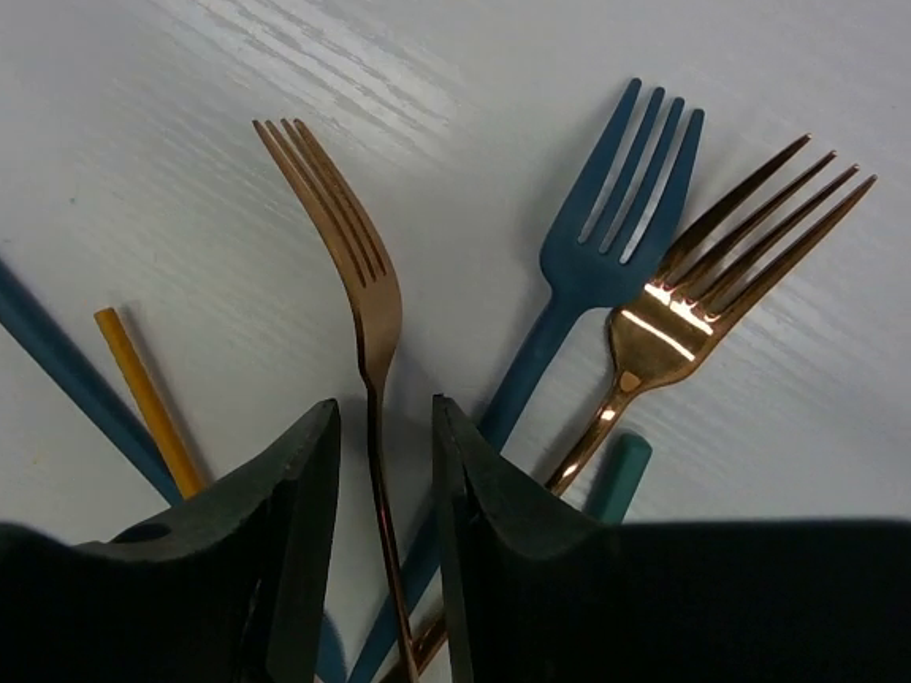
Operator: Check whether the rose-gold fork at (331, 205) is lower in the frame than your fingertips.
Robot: No.
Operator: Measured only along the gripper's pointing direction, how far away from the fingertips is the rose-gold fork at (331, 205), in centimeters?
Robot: 3.0 cm more.
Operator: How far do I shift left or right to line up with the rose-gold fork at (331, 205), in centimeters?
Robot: Looks like 1.1 cm left.
